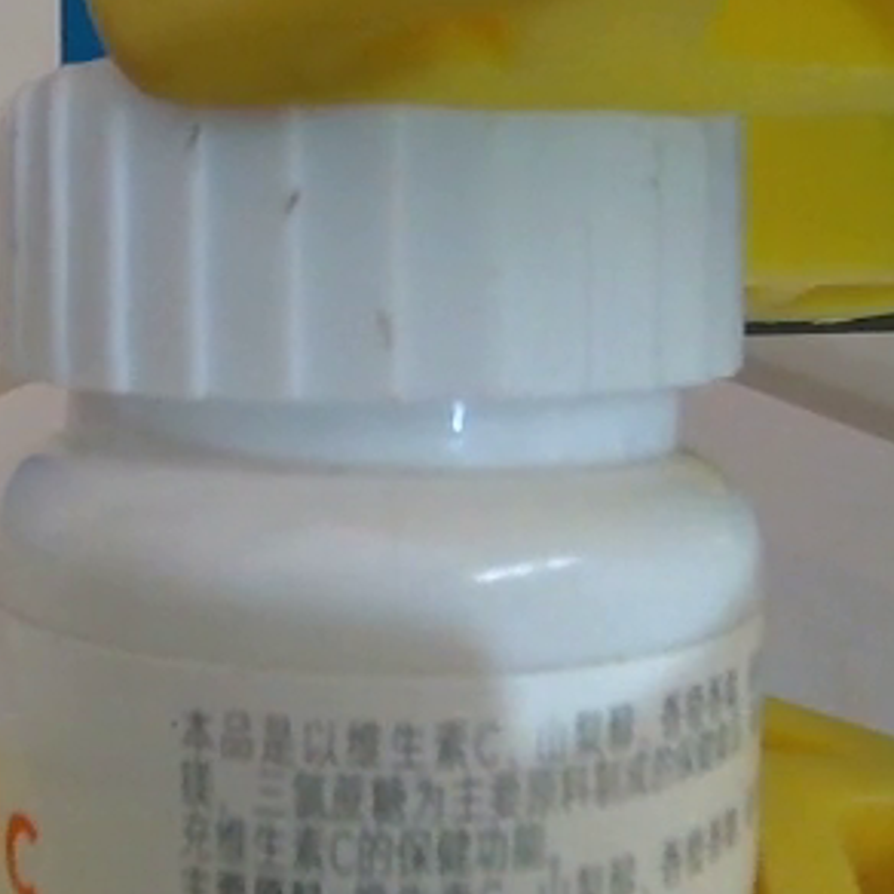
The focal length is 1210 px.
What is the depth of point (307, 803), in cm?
5.2
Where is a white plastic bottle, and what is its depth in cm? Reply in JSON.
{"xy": [375, 690], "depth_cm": 5.2}
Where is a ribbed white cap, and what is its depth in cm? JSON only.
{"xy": [197, 252], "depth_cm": 5.6}
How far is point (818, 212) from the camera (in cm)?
9.4
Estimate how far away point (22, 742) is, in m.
0.059
